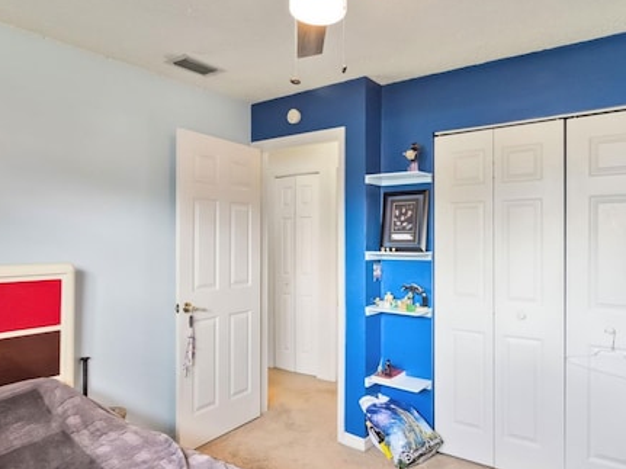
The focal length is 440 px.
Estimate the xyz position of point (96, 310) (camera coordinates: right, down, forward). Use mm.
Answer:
(-1228, 433, 2597)

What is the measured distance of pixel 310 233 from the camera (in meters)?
4.54

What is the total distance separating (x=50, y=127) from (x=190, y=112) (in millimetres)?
934

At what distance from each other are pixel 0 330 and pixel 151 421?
1081 mm

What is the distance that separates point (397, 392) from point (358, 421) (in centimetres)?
33

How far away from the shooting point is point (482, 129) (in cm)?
267

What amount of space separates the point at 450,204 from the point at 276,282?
2484 millimetres

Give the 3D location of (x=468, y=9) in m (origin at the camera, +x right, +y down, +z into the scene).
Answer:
(0.73, -1.04, 2.05)

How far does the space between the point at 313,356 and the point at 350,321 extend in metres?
1.65

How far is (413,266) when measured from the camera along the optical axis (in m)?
2.98

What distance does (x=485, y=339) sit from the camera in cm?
263

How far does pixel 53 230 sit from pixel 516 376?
2704 millimetres

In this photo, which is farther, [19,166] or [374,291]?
[374,291]

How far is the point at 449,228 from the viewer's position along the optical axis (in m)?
2.78

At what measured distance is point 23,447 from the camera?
1.59 metres

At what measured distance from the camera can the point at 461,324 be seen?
2.73 meters

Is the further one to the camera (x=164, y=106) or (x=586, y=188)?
(x=164, y=106)

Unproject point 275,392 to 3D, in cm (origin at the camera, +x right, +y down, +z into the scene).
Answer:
(-33, 144, 402)

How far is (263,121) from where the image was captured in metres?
3.52

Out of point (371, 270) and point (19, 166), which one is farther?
point (371, 270)

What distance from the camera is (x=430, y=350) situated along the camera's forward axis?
2.90 metres
